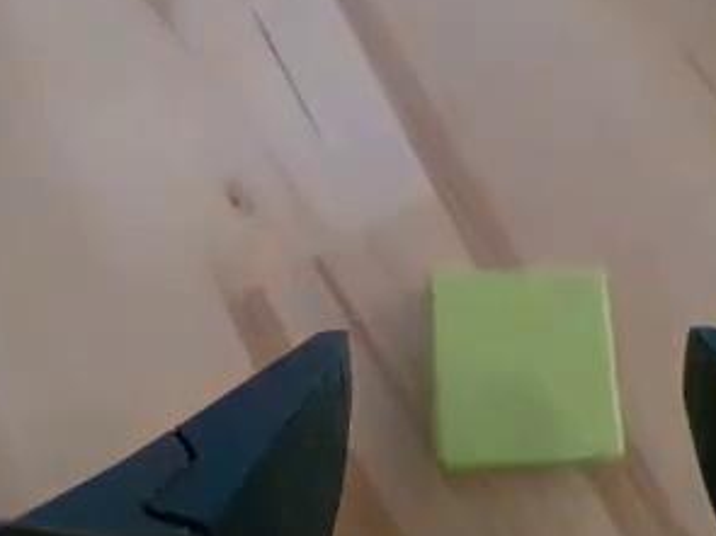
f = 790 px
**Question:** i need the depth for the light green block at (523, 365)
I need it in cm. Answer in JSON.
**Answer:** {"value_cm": 12.7}

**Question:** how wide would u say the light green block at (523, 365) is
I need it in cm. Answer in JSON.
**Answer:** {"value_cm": 3.0}

